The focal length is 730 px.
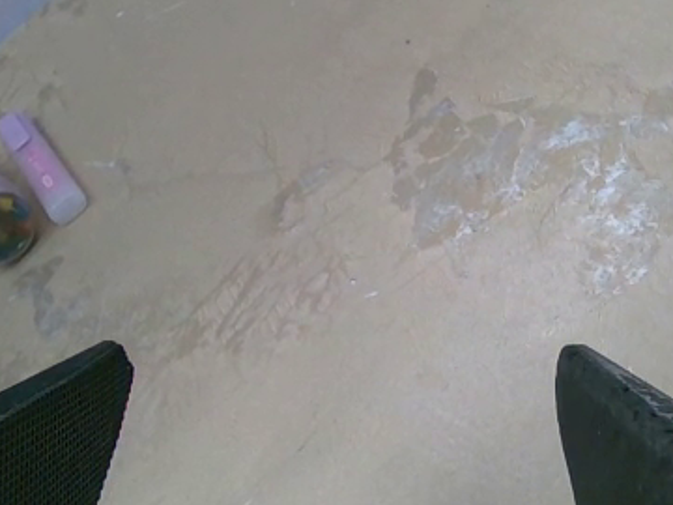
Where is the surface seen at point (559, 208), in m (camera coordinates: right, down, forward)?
(0.100, -0.020, 0.321)

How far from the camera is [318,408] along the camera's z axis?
1.038 ft

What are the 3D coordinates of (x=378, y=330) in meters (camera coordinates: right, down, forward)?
(0.019, 0.035, 0.325)

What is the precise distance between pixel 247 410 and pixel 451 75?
20.3cm

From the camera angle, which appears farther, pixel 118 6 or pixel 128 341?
pixel 118 6

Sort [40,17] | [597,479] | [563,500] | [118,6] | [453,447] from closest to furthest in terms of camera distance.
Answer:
[597,479] → [563,500] → [453,447] → [118,6] → [40,17]

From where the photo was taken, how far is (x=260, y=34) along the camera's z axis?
18.59 inches

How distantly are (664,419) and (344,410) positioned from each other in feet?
0.714

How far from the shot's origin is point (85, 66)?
53.2 cm

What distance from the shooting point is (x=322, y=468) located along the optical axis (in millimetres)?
301

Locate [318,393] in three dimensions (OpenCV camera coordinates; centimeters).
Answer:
(-0.7, 6.2, 32.0)

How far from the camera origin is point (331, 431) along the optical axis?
308 millimetres

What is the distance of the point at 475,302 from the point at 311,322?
0.078m

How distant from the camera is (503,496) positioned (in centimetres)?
26.8

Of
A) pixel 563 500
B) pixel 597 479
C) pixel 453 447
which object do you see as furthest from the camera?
pixel 453 447

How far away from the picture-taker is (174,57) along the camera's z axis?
1.625 ft

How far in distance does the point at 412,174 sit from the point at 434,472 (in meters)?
0.149

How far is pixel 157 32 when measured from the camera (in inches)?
20.42

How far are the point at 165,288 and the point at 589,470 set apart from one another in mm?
295

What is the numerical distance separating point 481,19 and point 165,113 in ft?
0.670

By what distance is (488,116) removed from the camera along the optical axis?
1.193ft

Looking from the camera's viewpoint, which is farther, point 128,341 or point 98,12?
point 98,12

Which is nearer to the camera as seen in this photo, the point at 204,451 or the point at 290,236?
the point at 204,451
